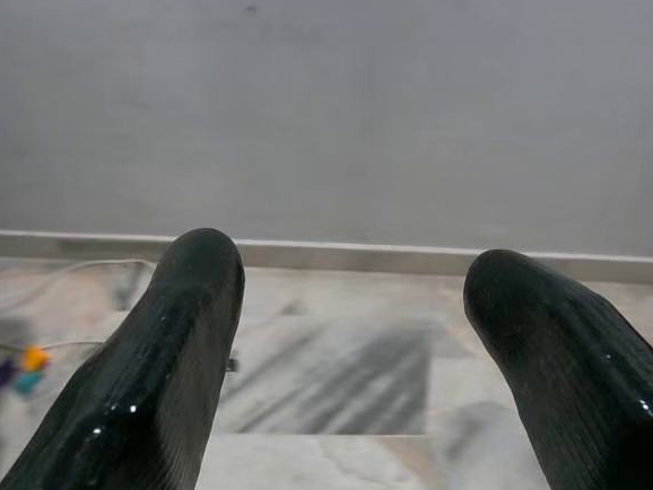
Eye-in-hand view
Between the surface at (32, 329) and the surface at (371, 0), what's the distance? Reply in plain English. A straight line from the surface at (32, 329) to the surface at (371, 0) would be 102.9 centimeters long.
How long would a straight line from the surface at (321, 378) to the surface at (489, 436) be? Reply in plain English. Between the surface at (321, 378) and the surface at (489, 436), the distance is 36.3 centimeters.
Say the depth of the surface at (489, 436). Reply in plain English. The surface at (489, 436) lies at roughly 92.4 centimeters from the camera.
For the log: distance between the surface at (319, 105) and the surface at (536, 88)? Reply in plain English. The real-world distance between the surface at (319, 105) and the surface at (536, 88) is approximately 46.4 centimeters.
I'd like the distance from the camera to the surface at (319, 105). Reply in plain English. The surface at (319, 105) has a depth from the camera of 99.8 centimeters.
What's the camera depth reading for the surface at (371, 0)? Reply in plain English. In this image, the depth of the surface at (371, 0) is roughly 88.1 centimeters.
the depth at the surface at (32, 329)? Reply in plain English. By my estimate, the surface at (32, 329) is 106.3 centimeters from the camera.
